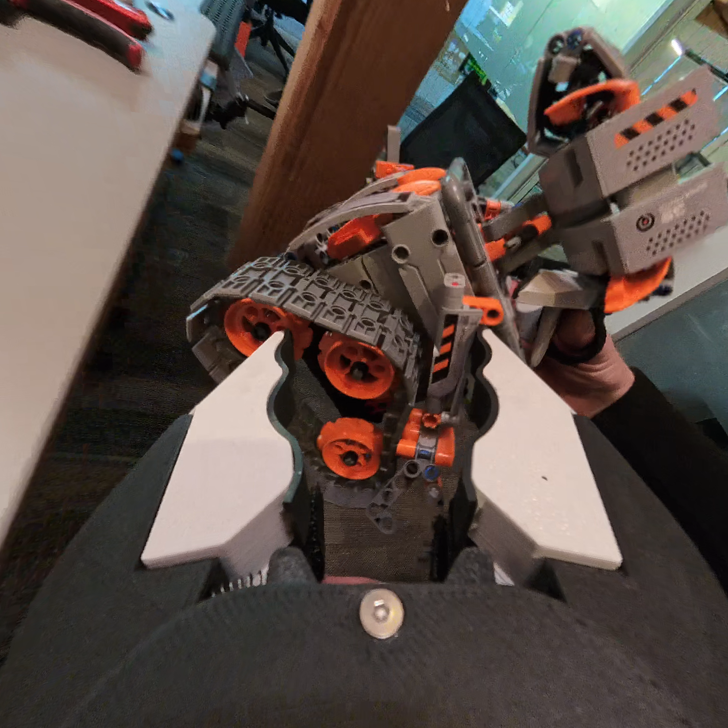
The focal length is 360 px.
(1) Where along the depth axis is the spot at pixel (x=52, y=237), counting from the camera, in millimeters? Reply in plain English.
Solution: The z-distance from the camera to the spot at pixel (x=52, y=237) is 268 mm.
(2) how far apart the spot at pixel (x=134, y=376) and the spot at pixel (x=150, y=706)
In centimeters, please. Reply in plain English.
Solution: Taking depth into account, the spot at pixel (x=134, y=376) and the spot at pixel (x=150, y=706) are 134.7 cm apart.
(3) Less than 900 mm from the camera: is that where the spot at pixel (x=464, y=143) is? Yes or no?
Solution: No
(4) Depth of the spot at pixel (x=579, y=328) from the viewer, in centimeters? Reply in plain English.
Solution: The spot at pixel (x=579, y=328) lies at roughly 20.0 cm from the camera.
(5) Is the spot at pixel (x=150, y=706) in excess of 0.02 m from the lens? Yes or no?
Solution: Yes
